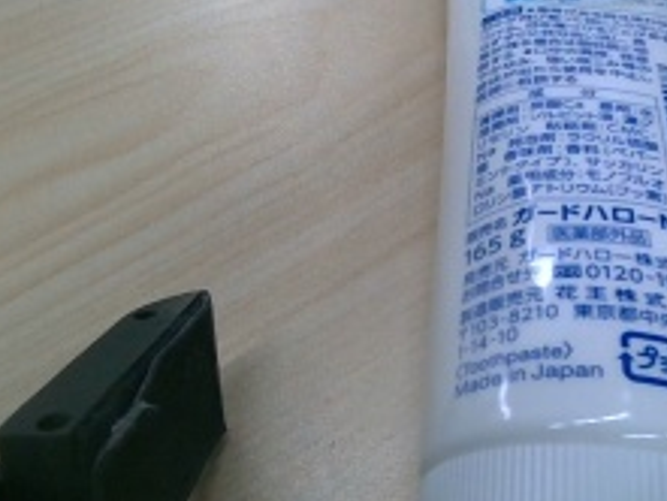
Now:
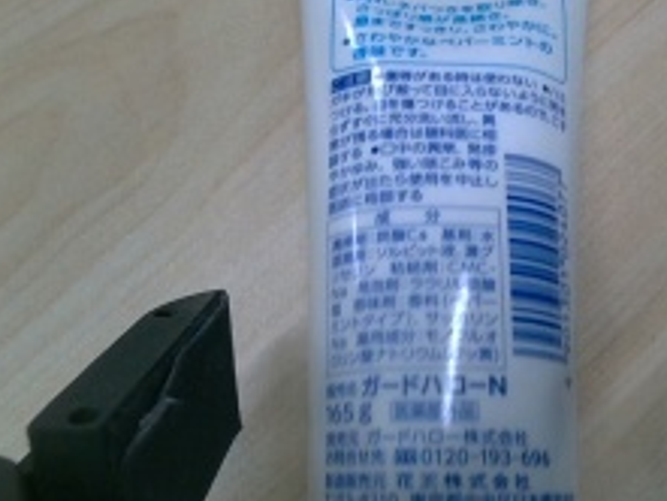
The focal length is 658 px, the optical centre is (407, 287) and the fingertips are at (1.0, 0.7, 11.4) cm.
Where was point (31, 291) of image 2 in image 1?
[143, 205]
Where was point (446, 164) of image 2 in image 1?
[599, 63]
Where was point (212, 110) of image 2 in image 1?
[350, 81]
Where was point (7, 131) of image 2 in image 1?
[157, 79]
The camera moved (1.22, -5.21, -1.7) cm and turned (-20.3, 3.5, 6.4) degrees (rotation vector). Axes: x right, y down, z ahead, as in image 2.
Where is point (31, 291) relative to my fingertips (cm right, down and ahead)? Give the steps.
Same point in image 1: (143, 205)
Lens distortion: small
Corrected for the turn = (143, 205) rotated by (20.3, -3.5, -6.4) degrees = (40, -21)
Shift in y = -21 - 291 = -312 px
Pixels from centre = -21 - 287 = -308 px
Depth = (focal length * move down - pixels from centre * move ahead) / shift = (658 * (-5.21) - (-308) * (-1.7)) / (-312) = (-3428.18 - 523.6) / (-312) = -3951.78 / (-312) = 12.7 cm
Right of the camera = (x - centre x) * depth / focal length = (31 - 407) * 12.7 / 658 = -7.3 cm
Down from the camera = (y - centre y) * depth / focal length = (291 - 287) * 12.7 / 658 = 0.1 cm
From the fingertips = (right, down, depth) - fingertips = (-7.3, 0.1, 12.7) - (1.0, 0.7, 11.4) = (-8.3, -0.6, 1.3) cm
Would closing now pinch that exact spot? no
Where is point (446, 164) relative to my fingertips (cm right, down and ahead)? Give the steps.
Same point in image 1: (599, 63)
Lens distortion: small
Corrected for the turn = (599, 63) rotated by (20.3, -3.5, -6.4) degrees = (547, -265)
Shift in y = -265 - 164 = -429 px
Pixels from centre = -265 - 287 = -552 px
Depth = (focal length * move down - pixels from centre * move ahead) / shift = (658 * (-5.21) - (-552) * (-1.7)) / (-429) = (-3428.18 - 938.4) / (-429) = -4366.58 / (-429) = 10.2 cm
Right of the camera = (x - centre x) * depth / focal length = (446 - 407) * 10.2 / 658 = 0.6 cm
Down from the camera = (y - centre y) * depth / focal length = (164 - 287) * 10.2 / 658 = -1.9 cm
From the fingertips = (right, down, depth) - fingertips = (0.6, -1.9, 10.2) - (1.0, 0.7, 11.4) = (-0.4, -2.6, -1.2) cm
Would closing now pinch that exact spot? no
